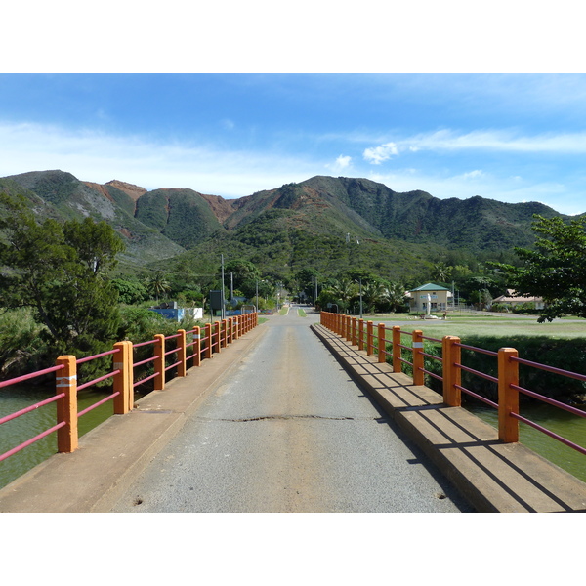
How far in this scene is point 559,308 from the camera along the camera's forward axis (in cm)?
2019

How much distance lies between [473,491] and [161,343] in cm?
618

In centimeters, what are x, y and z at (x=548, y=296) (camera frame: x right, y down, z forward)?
(1183, 16, 2138)

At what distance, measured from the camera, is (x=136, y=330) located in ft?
95.6

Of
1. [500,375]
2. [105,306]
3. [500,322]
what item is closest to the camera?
[500,375]

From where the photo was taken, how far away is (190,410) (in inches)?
296

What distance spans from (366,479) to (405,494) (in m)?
0.49

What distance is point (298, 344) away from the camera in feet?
73.0

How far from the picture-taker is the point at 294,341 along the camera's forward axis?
2423 cm

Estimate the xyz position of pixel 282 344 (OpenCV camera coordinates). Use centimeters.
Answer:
(-50, 249, 2239)

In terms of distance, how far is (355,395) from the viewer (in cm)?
909

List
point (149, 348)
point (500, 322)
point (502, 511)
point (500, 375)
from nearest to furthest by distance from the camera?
1. point (502, 511)
2. point (500, 375)
3. point (149, 348)
4. point (500, 322)

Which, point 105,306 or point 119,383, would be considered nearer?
point 119,383

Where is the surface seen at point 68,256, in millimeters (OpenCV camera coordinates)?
(-15191, -2482, 31281)

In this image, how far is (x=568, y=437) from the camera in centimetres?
1271

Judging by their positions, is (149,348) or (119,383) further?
(149,348)

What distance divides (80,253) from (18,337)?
804cm

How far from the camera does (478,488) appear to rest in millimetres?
3934

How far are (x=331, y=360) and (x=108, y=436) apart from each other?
32.9ft

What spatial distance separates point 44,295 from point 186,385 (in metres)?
24.5

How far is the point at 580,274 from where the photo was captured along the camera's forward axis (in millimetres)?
20250

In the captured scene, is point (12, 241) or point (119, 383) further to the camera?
point (12, 241)

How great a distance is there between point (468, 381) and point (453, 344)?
13.8 metres
